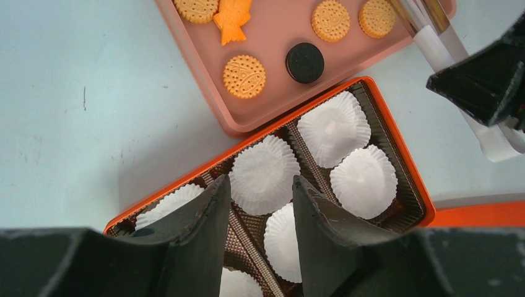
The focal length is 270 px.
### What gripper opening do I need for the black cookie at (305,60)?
1.8 inches

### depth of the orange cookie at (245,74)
11.5 inches

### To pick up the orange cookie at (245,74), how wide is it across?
1.8 inches

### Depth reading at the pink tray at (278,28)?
12.3 inches

